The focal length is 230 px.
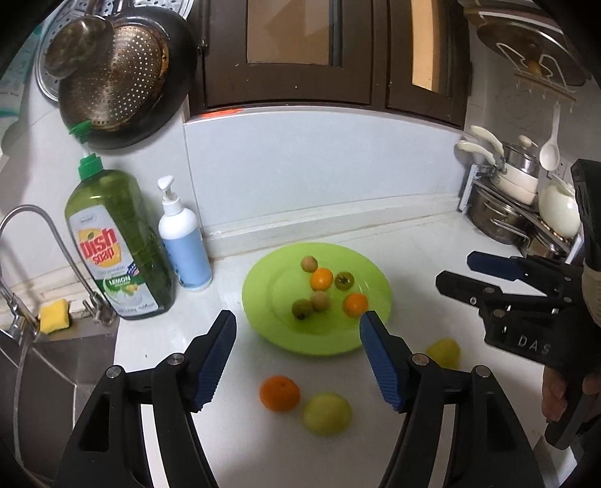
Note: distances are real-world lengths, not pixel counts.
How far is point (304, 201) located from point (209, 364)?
0.381 m

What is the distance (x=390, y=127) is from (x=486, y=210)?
375 mm

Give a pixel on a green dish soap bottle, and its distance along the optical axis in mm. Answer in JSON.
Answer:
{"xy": [120, 244], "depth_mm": 217}

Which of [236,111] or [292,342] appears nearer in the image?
[292,342]

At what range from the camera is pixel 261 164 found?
1.170 ft

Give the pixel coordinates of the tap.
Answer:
(61, 243)

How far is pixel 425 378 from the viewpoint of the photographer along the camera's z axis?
6.2 cm

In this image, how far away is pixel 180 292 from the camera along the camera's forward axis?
0.346 m

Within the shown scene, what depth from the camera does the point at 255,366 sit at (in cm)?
25.6

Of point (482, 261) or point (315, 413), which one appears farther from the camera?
point (315, 413)

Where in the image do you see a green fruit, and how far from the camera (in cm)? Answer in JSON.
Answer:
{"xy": [345, 280], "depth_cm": 33.4}

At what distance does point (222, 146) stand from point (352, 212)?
0.940 feet

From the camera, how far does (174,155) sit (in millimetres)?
292

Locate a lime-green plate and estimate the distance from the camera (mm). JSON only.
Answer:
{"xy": [263, 285], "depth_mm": 343}

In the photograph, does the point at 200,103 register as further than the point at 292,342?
Yes

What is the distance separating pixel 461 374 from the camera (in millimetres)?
63

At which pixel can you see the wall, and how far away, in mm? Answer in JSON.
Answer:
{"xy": [164, 153], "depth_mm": 283}

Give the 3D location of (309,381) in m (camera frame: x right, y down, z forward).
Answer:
(0.014, 0.149, 0.241)

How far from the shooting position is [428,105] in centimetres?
43.9

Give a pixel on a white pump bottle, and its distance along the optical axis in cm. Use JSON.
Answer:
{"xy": [184, 244], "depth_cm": 28.7}

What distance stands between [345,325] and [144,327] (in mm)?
300

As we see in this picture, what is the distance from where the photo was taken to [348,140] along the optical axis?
0.378 m

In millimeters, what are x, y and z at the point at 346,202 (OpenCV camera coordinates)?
(102, -108, 461)
